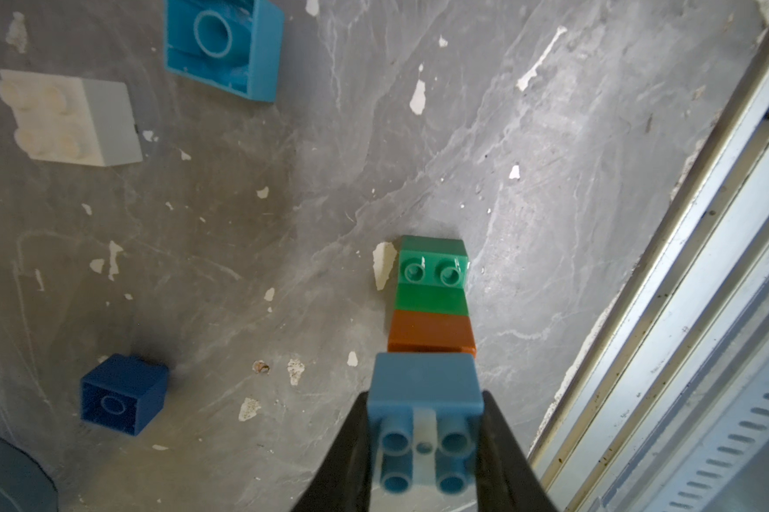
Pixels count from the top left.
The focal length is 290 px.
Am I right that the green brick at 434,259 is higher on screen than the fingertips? yes
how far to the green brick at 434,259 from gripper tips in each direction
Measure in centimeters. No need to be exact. right: 1, then up: 2, then forward: 5
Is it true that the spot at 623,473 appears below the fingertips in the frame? yes
